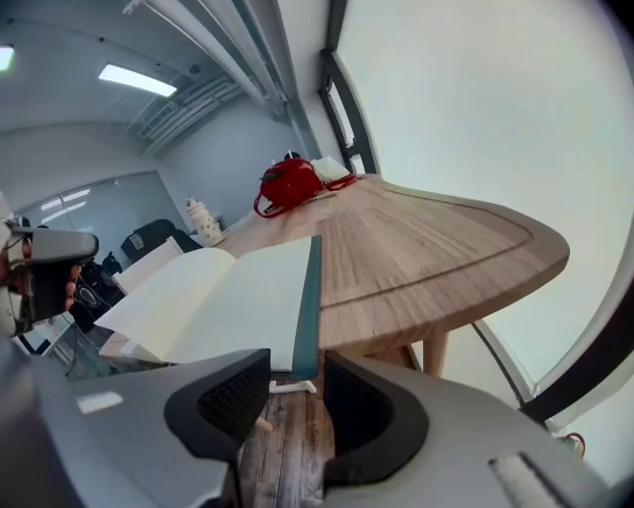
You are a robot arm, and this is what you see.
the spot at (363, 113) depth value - 1.2 meters
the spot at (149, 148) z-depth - 2.3 meters
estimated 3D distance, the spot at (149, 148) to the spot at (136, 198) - 1.1 meters
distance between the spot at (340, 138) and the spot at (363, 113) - 0.9 meters
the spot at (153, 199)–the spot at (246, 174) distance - 2.0 meters
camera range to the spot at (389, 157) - 1.1 meters
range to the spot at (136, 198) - 2.2 meters
